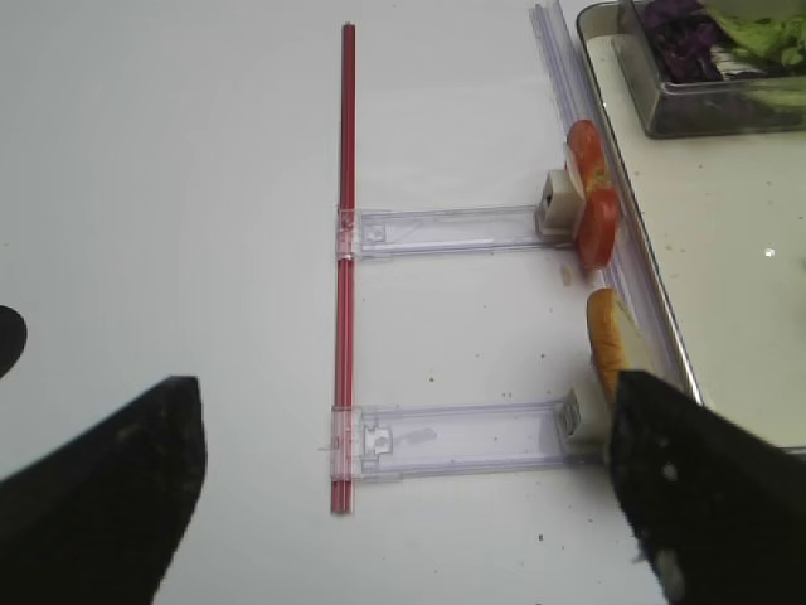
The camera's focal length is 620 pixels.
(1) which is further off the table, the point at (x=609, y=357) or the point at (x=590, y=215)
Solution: point at (x=609, y=357)
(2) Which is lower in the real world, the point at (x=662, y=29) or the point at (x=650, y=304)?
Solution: point at (x=650, y=304)
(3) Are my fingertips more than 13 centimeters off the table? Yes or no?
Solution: yes
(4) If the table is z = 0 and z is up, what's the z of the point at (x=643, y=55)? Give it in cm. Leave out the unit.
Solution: 3
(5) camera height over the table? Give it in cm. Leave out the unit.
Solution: 33
